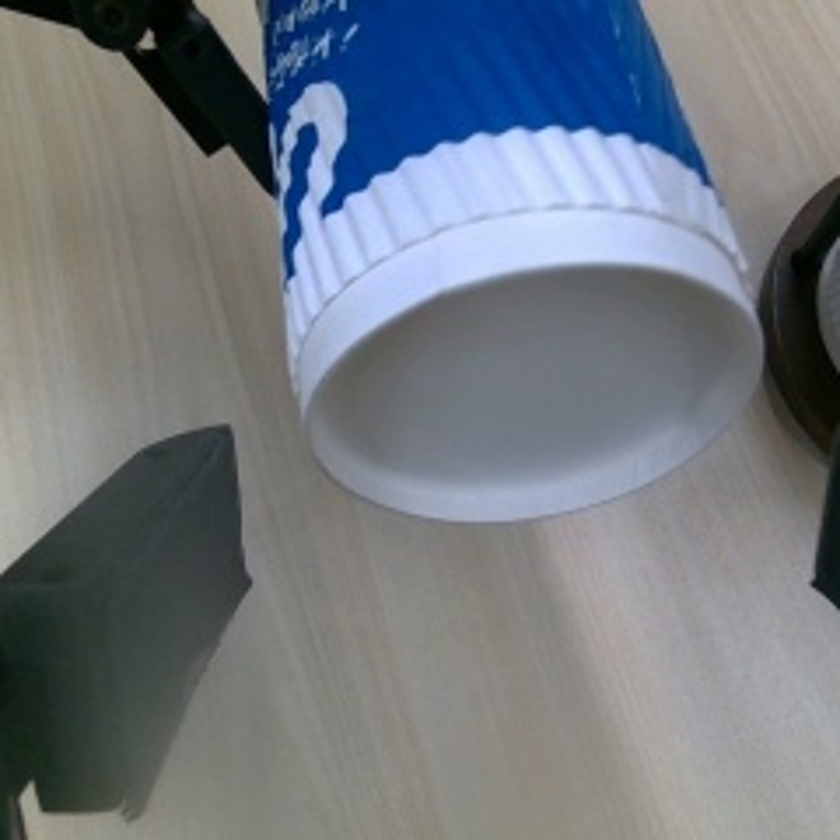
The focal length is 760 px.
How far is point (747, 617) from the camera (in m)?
0.190
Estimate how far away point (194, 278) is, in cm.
23.2
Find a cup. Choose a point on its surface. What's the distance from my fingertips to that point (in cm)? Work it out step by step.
Where the fingertips would meet: at (520, 463), depth: about 11.2 cm
Cup: at (526, 334), depth: about 9.0 cm
Ahead = object depth - fingertip depth = 9.0 - 11.2 = -2.2 cm
Right of the fingertips: about -0.1 cm
Down from the fingertips: about -1.7 cm
Straight-line distance = sqrt(ahead^2 + right^2 + down^2) = sqrt((-2.2)^2 + (-0.1)^2 + (-1.7)^2) = 2.8 cm
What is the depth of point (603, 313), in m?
0.087
